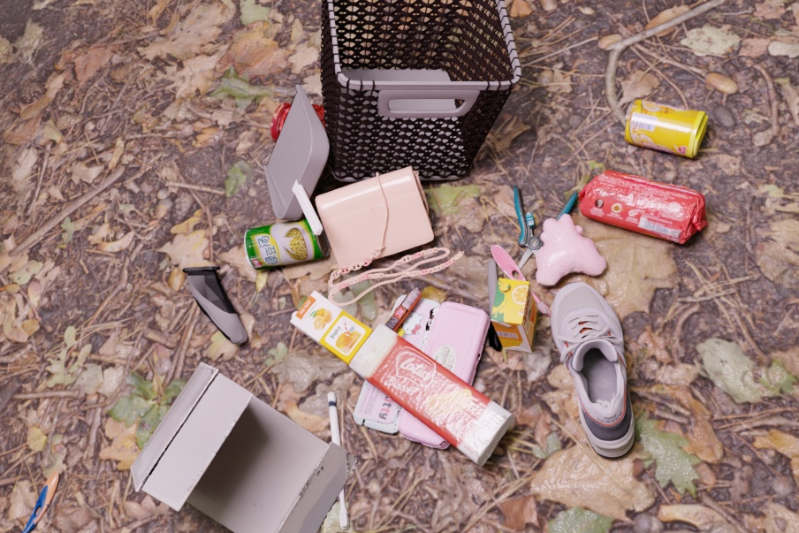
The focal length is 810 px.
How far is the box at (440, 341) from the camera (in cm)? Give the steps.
Edges: (452, 301), (404, 438)
Actual size ≈ 20.0 cm
Size in pixels = √((452 - 404)² + (438 - 301)²) = 145 px
Depth = focal length × actual size / size in pixels = 810 × 20.0 / 145 = 111.7 cm
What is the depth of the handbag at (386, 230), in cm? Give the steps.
Edges: (332, 298), (460, 251)
Actual size ≈ 19.5 cm
Size in pixels = √((460 - 332)² + (298 - 251)²) = 136 px
Depth = focal length × actual size / size in pixels = 810 × 19.5 / 136 = 116.1 cm
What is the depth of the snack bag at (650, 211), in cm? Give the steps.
Edges: (579, 191), (706, 224)
Actual size ≈ 18.2 cm
Size in pixels = √((706 - 579)² + (224 - 191)²) = 131 px
Depth = focal length × actual size / size in pixels = 810 × 18.2 / 131 = 112.5 cm
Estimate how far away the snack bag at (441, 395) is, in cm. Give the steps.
Edges: (360, 346), (498, 443)
Actual size ≈ 22.2 cm
Size in pixels = √((498 - 360)² + (443 - 346)²) = 169 px
Depth = focal length × actual size / size in pixels = 810 × 22.2 / 169 = 106.4 cm
